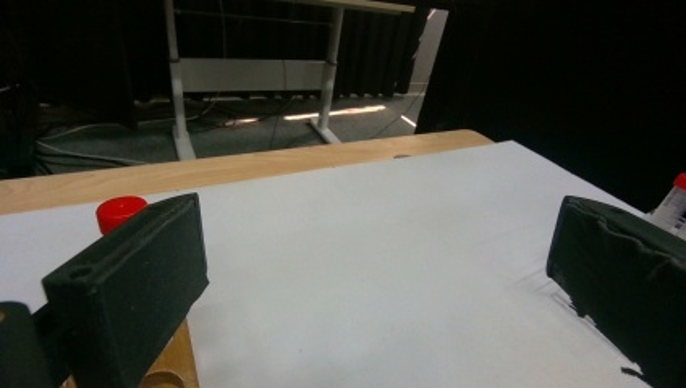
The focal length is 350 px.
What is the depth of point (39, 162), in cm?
138.1
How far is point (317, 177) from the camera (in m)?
0.457
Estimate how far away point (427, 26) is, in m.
2.513
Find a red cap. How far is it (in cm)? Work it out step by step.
Pixel: (115, 210)
Endpoints: (98, 222), (134, 197)
Apparent size = √((134 − 98)² + (222 − 197)²) = 44 px
Real size ≈ 1.9 cm
Distance = focal length × real size / apparent size = 350 × 1.9 / 44 = 15.1 cm
